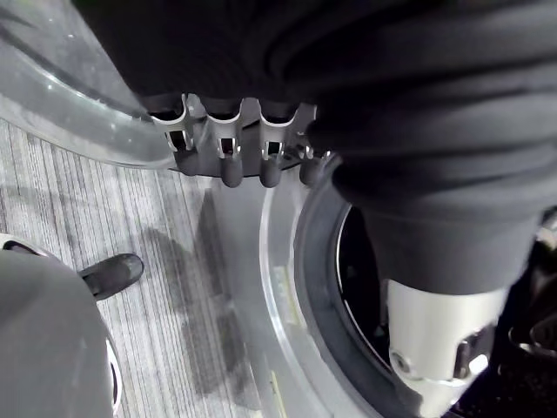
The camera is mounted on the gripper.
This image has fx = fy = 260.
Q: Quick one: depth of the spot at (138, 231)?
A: 587 mm, roughly.
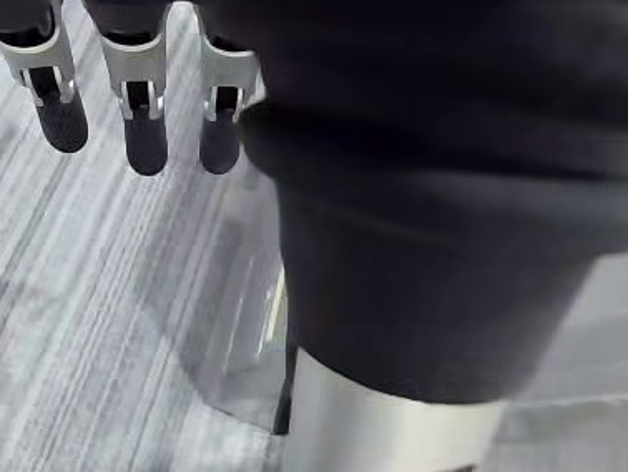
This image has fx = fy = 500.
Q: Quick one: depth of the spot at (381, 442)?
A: 74 mm, roughly.
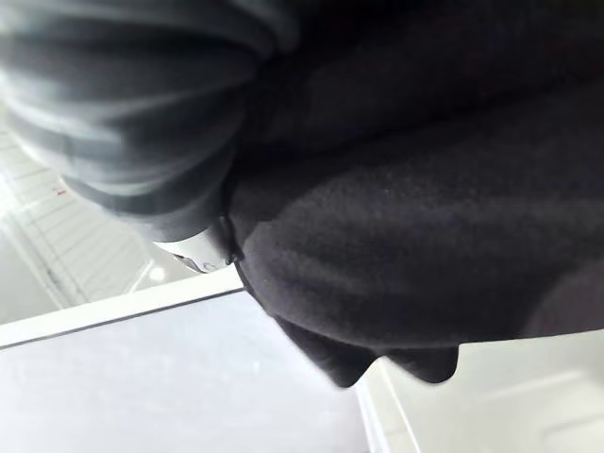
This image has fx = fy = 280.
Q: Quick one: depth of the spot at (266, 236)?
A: 79 mm, roughly.
